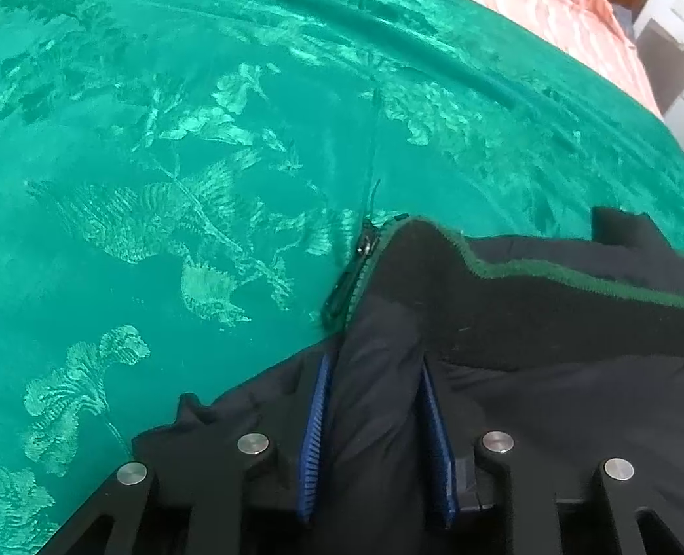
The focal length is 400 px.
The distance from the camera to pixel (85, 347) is 4.4 inches.
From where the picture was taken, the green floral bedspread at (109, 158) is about 6.1 inches away.
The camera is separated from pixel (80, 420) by 3.9 inches.
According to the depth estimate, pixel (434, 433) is 3.3 inches from the camera.
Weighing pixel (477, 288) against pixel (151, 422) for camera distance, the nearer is pixel (151, 422).
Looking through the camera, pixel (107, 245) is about 5.3 inches away.
